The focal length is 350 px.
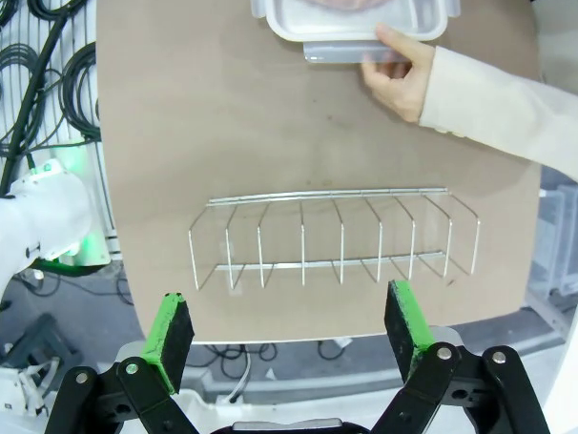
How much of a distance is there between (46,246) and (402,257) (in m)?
0.542

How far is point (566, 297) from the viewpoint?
53.42 inches

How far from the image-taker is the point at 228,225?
439 mm

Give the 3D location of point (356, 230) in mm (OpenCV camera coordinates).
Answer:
(85, 17, 434)

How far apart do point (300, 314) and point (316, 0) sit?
413 mm

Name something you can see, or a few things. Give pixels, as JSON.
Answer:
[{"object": "wire rack", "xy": [334, 234]}]

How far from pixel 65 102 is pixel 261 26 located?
0.388 meters

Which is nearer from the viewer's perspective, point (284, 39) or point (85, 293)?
point (284, 39)

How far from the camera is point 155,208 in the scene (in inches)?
17.28

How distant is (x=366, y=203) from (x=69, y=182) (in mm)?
509

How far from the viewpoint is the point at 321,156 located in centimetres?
41.4

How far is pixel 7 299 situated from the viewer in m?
1.649

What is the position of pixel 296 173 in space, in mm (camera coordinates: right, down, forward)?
(9, -53, 420)

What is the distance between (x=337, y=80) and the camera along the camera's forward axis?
39.0cm

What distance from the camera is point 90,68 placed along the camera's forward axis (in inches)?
19.74

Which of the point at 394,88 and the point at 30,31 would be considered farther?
the point at 30,31

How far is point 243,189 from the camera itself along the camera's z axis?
42.7 cm

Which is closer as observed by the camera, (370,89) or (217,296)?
(370,89)
